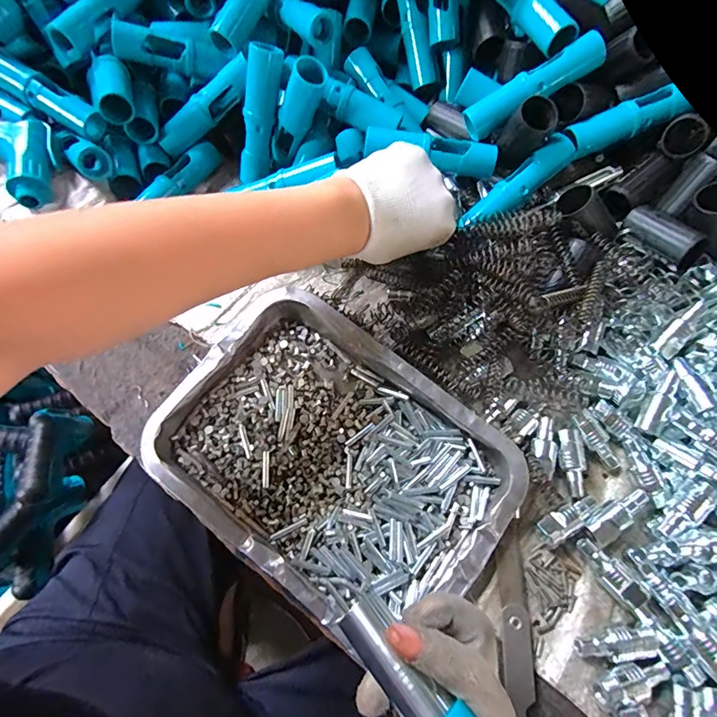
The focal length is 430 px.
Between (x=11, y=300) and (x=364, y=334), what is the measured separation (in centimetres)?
22.8

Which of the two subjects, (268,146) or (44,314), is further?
(268,146)

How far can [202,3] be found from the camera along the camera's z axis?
0.431 m

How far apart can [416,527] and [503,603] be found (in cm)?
7.9

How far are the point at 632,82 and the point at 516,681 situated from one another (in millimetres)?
523

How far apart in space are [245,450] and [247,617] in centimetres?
63.2

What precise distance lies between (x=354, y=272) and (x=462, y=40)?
26.5 centimetres

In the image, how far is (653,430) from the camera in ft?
1.134

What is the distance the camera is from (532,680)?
0.293 meters

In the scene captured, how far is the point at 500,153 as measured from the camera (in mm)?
397

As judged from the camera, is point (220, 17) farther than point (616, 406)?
Yes

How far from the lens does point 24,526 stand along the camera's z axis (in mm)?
526

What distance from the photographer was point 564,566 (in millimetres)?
325

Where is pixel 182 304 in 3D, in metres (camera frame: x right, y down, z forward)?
(-0.107, -0.033, 0.263)

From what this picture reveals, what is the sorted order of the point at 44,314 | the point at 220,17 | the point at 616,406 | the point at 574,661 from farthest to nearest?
the point at 220,17
the point at 616,406
the point at 574,661
the point at 44,314

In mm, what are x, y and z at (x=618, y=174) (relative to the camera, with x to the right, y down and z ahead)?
(246, -174, 410)

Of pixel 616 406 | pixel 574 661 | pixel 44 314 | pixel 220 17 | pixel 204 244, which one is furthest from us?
pixel 220 17

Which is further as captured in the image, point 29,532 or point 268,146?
point 29,532

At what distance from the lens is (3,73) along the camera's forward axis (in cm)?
42.3

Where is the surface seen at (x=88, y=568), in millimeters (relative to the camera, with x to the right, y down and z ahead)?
(-299, 232, 480)

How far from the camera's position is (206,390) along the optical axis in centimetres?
35.5

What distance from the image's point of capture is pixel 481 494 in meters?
0.333

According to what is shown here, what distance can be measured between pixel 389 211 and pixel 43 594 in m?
0.565
